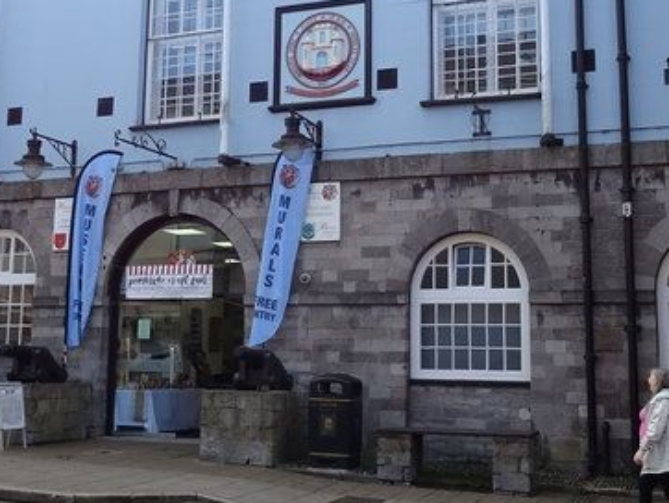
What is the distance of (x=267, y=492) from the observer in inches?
452

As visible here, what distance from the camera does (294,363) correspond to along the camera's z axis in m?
14.3

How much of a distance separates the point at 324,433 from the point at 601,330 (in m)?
3.66

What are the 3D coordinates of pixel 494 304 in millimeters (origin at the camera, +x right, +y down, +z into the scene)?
(2076, 673, 13522)

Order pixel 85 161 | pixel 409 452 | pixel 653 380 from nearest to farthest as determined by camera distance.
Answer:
pixel 653 380 < pixel 409 452 < pixel 85 161

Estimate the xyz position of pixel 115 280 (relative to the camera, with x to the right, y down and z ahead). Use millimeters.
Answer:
(-3372, 433, 15771)

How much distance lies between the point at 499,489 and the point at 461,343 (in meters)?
2.26

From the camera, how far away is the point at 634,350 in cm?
1246

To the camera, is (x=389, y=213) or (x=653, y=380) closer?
(x=653, y=380)

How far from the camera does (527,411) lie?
42.8 feet

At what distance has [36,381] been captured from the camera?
1464 centimetres

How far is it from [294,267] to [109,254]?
3128mm

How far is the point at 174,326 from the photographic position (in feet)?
55.5

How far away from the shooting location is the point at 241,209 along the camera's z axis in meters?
14.9

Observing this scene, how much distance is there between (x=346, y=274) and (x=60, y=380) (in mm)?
4523

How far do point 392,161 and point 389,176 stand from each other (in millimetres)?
209

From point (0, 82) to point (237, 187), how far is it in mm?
5017

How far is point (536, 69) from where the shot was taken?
13.9 meters

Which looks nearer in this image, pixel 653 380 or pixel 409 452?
pixel 653 380

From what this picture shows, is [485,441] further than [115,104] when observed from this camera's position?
No

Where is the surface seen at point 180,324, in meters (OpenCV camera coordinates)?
(-2.55, 1.19, 16.98)

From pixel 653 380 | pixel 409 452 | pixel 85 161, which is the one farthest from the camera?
pixel 85 161

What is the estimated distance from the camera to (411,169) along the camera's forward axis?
45.7ft
